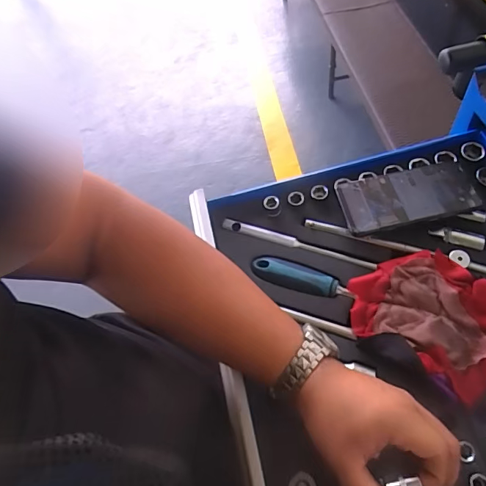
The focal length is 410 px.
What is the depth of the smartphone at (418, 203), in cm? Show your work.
Opposite edges: (341, 210), (474, 186)
True size across the view: about 16.7 cm
Apparent size = sqrt((474 - 341)^2 + (210 - 186)^2) = 135 px
Depth = focal length * true size / apparent size = 410 * 16.7 / 135 = 50.7 cm
